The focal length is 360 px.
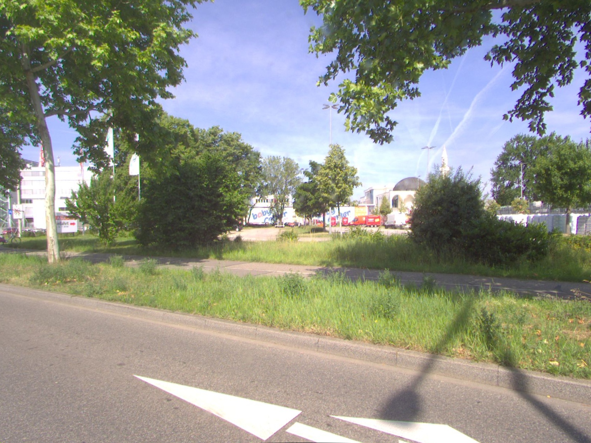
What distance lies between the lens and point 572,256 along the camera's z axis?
34.8 ft

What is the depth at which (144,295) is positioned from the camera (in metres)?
7.26

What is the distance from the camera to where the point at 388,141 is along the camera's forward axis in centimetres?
708

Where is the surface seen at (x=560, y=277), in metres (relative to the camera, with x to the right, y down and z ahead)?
(7.14, 1.46, 9.58)

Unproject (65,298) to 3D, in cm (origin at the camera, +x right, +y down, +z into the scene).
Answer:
(-496, 160, 789)

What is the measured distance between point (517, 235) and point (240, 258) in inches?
416

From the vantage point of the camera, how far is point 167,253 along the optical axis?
18.5 metres

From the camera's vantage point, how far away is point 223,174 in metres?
19.7

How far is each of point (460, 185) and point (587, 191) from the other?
20180 mm

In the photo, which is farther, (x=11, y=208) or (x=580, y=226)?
(x=11, y=208)

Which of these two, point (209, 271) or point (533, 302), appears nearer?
point (533, 302)

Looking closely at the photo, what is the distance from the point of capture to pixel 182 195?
1839 centimetres

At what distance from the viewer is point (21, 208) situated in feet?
141

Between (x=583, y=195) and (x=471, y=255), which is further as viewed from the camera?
(x=583, y=195)

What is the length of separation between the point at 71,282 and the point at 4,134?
14849 millimetres

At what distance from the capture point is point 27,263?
1472 centimetres

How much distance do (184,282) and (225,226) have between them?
412 inches

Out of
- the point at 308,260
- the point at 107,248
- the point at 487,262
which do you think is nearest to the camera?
the point at 487,262

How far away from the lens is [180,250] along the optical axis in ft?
63.3

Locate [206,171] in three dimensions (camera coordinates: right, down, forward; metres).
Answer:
(-4.56, -2.48, 18.78)

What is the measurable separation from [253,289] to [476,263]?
839 centimetres

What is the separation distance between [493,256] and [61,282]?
40.6 feet

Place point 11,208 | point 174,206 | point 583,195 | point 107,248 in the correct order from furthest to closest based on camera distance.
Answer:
point 11,208, point 583,195, point 107,248, point 174,206
